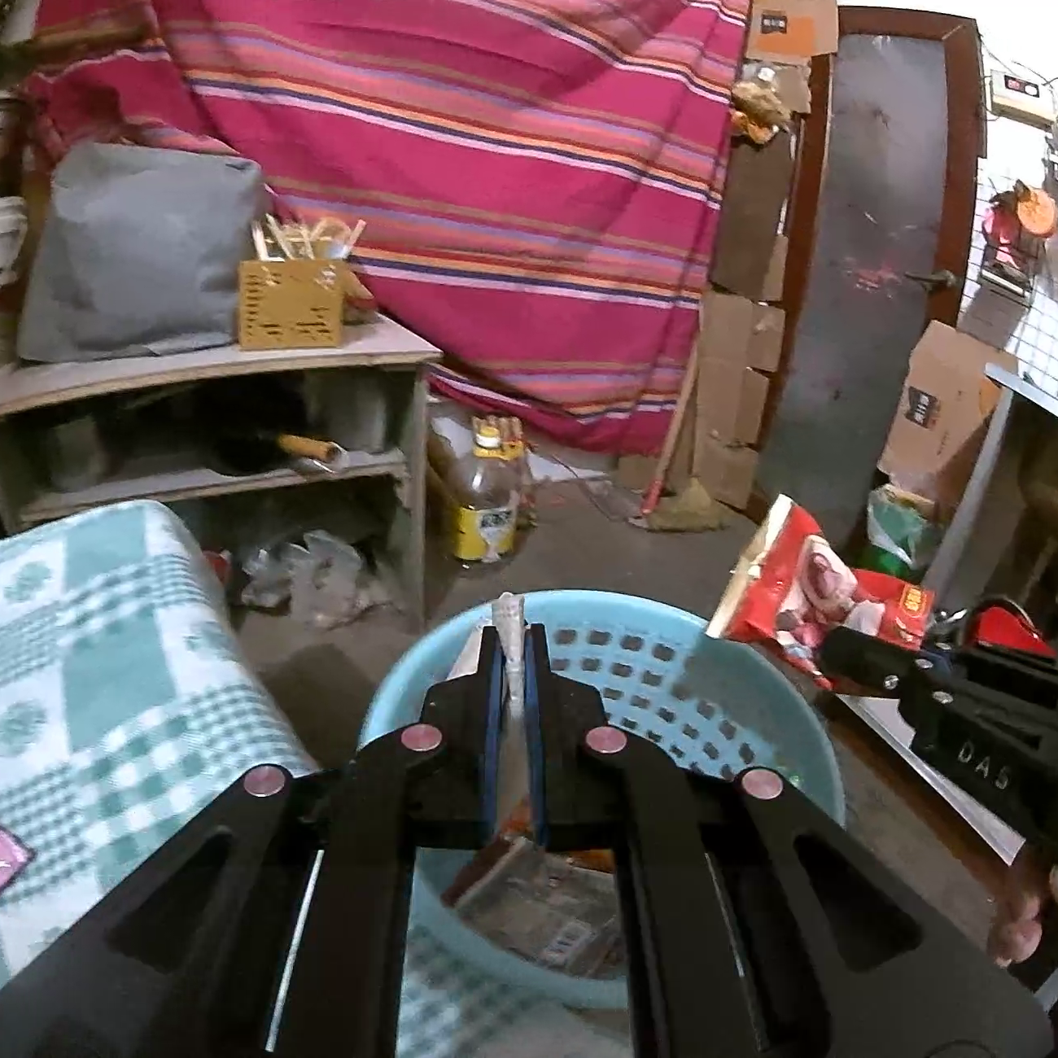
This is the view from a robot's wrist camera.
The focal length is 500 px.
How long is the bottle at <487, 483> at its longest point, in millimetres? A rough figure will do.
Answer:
316 millimetres
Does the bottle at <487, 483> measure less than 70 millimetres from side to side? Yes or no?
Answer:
no
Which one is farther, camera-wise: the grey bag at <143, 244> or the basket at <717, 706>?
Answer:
the grey bag
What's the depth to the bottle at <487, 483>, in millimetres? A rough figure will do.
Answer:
1099 millimetres
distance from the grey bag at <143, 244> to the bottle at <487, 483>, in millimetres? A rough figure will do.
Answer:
831 millimetres
